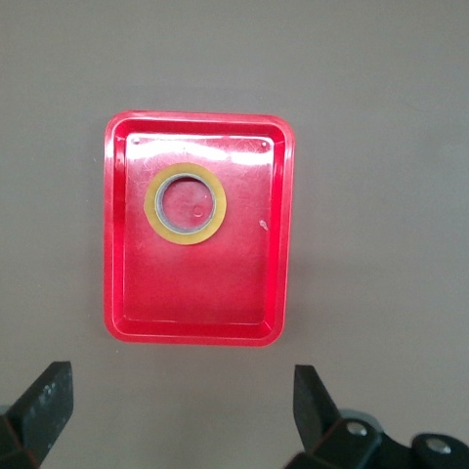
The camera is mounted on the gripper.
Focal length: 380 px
Would the gripper, opening to 0.7 m, be too small for the tray at (190, 293)?
[A] No [B] Yes
Answer: [A]
To get the tape to the tray at (190, 293), which way does it have to go in the frame: down or up?
[A] up [B] down
Answer: [B]
Keeping the camera still, which direction would the tape have to move to be centred left-to-right in the image? Pick left or right.
[A] right [B] left
Answer: [A]
